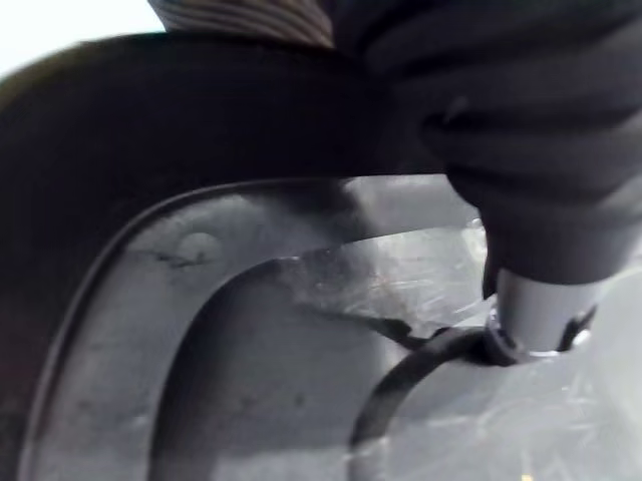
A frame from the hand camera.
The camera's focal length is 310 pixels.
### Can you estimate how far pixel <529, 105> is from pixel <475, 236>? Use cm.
8.5 cm

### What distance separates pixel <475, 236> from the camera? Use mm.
144 mm

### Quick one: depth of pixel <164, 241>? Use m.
0.122 m

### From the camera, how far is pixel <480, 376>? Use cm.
16.9 cm

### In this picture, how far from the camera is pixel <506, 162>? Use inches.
2.6 in

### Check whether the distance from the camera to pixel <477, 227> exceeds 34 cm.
no

